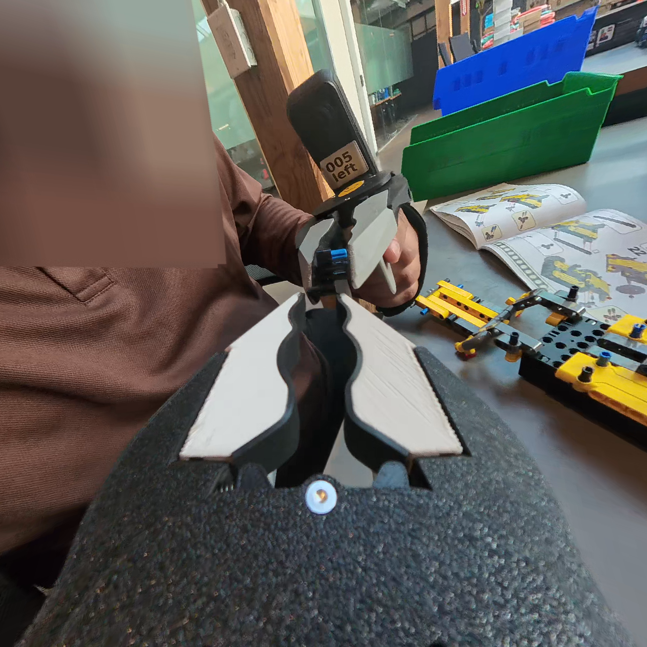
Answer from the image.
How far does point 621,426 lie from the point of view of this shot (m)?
~0.156 metres
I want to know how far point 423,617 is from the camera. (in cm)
~3.8 centimetres
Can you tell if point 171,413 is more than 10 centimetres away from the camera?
No
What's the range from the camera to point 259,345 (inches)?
~3.8 inches
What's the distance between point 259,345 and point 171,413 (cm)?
~3.4 centimetres
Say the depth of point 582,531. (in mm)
~133 millimetres
